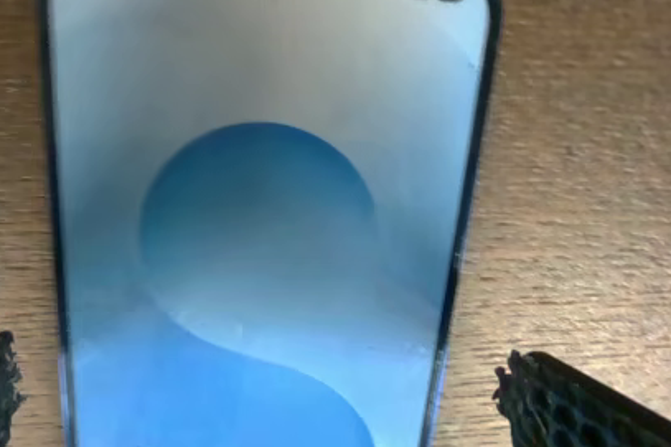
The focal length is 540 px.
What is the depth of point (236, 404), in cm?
11.0
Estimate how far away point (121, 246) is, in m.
0.101
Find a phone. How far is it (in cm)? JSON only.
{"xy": [266, 73], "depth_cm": 9.4}
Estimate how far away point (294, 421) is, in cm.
11.2
